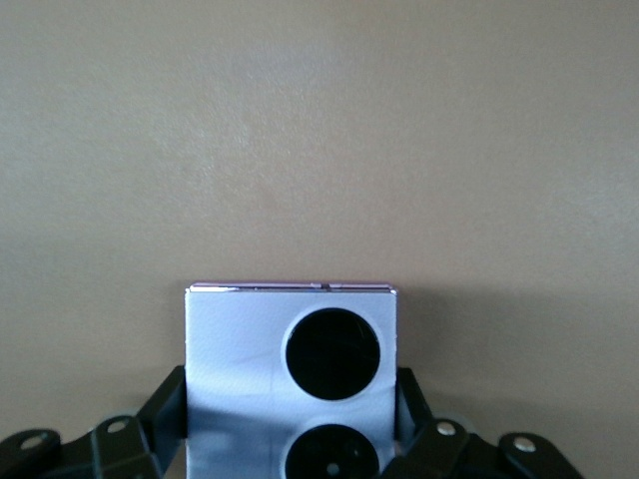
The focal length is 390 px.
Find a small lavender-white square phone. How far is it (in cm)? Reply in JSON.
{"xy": [292, 374], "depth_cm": 13.1}
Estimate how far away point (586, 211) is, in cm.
14.9
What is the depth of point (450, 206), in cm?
14.9
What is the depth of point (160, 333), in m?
0.150
